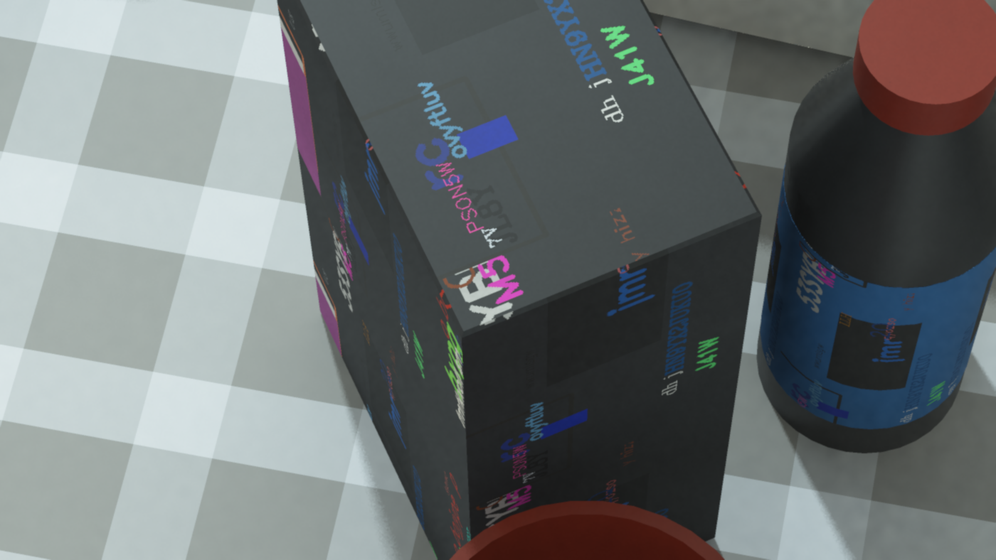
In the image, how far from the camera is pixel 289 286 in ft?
2.558

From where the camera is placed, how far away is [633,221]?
59.6 centimetres

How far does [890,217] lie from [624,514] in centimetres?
8.7

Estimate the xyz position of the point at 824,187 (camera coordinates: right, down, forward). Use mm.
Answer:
(70, -20, 662)

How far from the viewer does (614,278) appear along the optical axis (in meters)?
0.592

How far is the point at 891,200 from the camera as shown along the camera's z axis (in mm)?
653

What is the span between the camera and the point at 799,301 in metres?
0.706

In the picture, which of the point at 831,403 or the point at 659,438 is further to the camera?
the point at 831,403

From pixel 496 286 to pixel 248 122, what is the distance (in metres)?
0.225

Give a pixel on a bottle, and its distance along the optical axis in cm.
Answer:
[885,230], 65.8 cm

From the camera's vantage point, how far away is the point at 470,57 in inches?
24.11

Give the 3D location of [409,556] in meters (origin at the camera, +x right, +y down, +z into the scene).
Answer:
(-0.021, 0.067, 0.747)

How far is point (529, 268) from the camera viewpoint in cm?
59.1

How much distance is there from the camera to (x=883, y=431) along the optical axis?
0.746 meters

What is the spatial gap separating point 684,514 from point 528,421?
0.330ft

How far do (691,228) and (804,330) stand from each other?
0.126m

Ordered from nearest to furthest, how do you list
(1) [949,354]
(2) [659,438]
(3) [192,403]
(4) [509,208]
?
(4) [509,208] → (2) [659,438] → (1) [949,354] → (3) [192,403]

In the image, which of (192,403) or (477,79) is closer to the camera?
(477,79)
